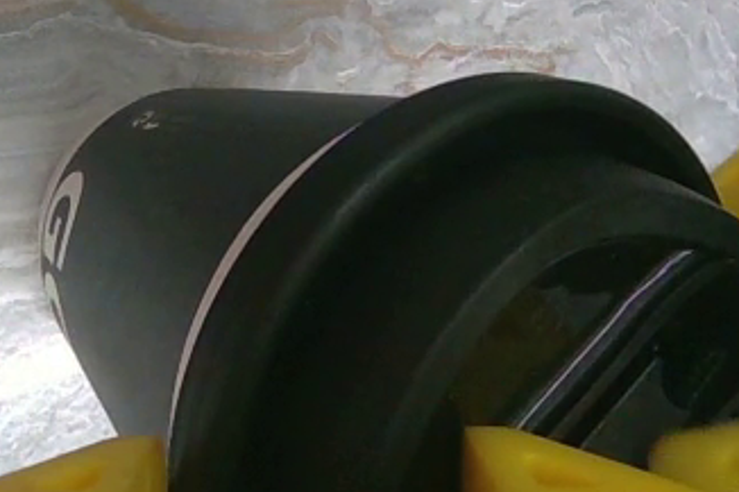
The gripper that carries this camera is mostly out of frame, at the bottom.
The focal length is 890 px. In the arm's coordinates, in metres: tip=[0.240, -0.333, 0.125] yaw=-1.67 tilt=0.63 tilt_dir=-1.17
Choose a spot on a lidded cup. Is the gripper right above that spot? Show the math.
Lidded cup: at (148, 259)
Going straight down, the gripper lands at: (307, 481)
Offset right in the image ≈ 0.000 m
Offset up in the image ≈ 0.014 m
Image right, in the arm's axes = (cos(yaw), sin(yaw)) = (cos(-1.67), sin(-1.67)) = (-0.099, -0.995)
Image up, in the arm's axes = (-sin(yaw), cos(yaw)) = (0.995, -0.099)
Move = offset right × image right + offset up × image up = 0.000 × (-0.099, -0.995) + 0.014 × (0.995, -0.099) = (0.014, -0.001) m
Target = tip + move = (0.240, -0.333) + (0.014, -0.001) = (0.254, -0.334) m
Distance to move = √(0.014² + (-0.001)²) = 0.014 m
Lined up (within 0.02 m)? 0.014 < 0.02, so yes
